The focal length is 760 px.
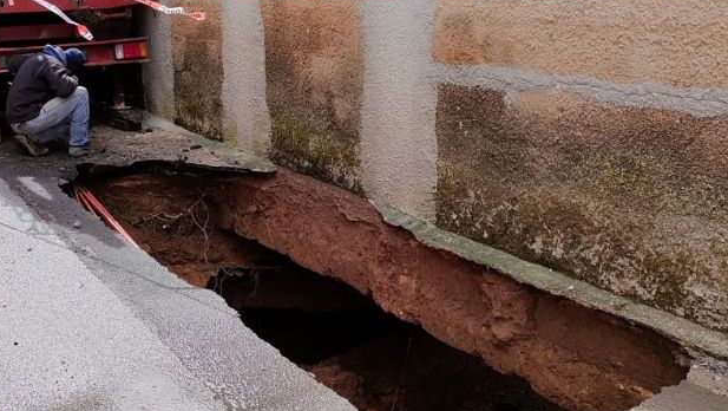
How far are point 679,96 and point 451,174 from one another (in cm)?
154

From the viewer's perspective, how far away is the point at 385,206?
538cm

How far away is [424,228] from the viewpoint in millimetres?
5053

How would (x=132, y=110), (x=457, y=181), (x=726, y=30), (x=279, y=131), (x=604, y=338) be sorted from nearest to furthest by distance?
(x=726, y=30) → (x=604, y=338) → (x=457, y=181) → (x=279, y=131) → (x=132, y=110)

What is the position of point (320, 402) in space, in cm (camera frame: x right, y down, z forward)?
(-19, 84, 328)

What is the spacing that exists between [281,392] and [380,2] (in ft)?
9.18

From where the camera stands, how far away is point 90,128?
7.92 meters

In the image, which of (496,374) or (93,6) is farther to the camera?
(93,6)

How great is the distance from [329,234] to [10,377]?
2876 millimetres

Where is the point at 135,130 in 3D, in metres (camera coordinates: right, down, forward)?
(-2.40, -0.79, 7.82)

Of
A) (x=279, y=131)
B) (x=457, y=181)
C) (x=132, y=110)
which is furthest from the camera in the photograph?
(x=132, y=110)

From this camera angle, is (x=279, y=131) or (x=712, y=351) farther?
(x=279, y=131)

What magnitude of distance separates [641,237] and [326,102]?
261 centimetres

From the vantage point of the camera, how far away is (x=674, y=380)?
3.79m

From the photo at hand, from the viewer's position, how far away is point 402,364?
663cm

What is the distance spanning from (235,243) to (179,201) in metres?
0.64

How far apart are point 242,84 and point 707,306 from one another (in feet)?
13.9

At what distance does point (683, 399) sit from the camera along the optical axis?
3334mm

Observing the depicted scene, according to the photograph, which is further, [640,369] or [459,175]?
[459,175]

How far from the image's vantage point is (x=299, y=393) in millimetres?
3342

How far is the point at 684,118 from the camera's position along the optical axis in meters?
3.66

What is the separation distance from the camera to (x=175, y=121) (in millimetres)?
7741

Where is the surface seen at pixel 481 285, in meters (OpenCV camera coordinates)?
(0.70, 0.48, 4.67)
